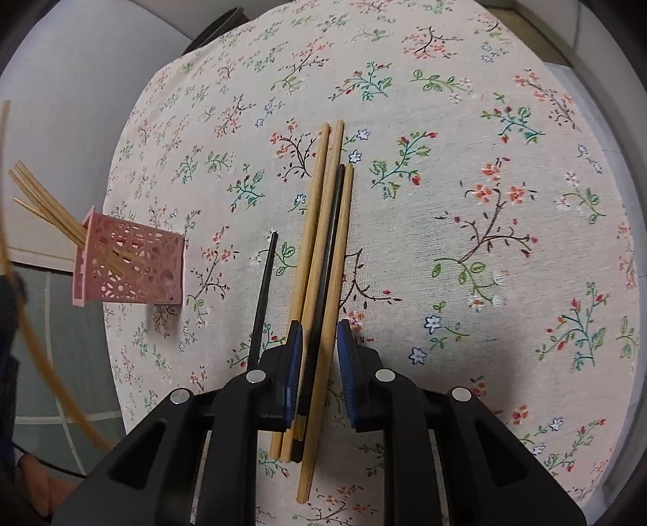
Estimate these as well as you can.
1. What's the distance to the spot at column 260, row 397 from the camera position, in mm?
71 mm
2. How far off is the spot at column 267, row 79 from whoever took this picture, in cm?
19.6 cm
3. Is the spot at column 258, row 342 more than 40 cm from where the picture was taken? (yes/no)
no
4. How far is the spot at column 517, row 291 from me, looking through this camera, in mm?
94 mm
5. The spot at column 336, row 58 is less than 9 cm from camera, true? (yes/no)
no
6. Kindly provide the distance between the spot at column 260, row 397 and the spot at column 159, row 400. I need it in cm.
24.7 cm
